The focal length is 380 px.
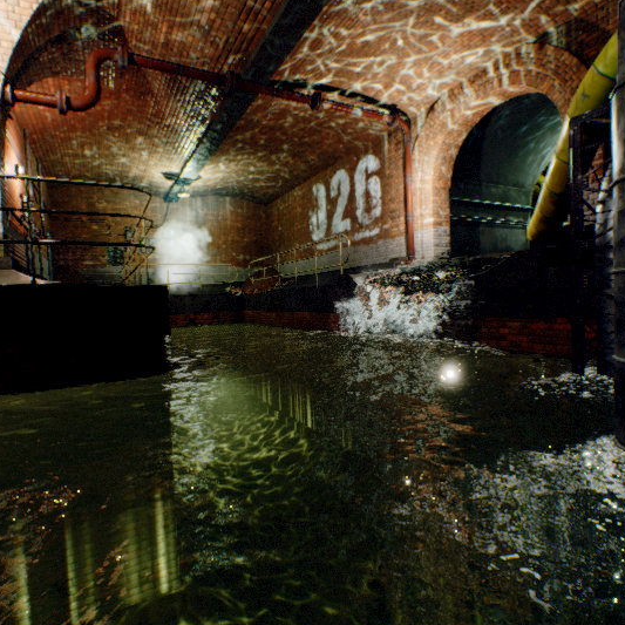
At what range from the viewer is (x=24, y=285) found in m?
4.86

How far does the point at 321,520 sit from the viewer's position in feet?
26.2

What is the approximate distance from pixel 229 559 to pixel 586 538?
532 centimetres

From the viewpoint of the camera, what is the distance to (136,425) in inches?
192

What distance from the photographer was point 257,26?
650 centimetres

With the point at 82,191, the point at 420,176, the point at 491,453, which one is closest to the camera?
the point at 491,453

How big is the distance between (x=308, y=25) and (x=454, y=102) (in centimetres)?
436

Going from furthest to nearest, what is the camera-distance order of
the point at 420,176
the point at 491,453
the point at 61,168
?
the point at 61,168, the point at 420,176, the point at 491,453

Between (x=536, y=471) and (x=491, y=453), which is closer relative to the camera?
(x=536, y=471)

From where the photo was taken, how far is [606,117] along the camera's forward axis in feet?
14.0

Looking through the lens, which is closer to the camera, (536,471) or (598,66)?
(598,66)

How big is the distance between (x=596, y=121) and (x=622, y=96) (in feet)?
7.07

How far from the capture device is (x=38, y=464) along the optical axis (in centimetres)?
433

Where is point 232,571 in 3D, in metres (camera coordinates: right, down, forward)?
(-1.35, 4.34, 6.17)

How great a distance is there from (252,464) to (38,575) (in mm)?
6782

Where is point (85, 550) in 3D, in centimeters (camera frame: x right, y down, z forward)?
(-290, 302, 459)

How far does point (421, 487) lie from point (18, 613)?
673 centimetres

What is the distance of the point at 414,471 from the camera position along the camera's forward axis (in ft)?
26.6

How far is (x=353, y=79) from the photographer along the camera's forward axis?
29.0 feet

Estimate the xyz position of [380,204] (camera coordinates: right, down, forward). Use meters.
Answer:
(2.04, -3.28, 11.58)

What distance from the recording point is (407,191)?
10138 mm

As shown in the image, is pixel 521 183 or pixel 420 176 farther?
pixel 521 183

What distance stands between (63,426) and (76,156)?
1091cm
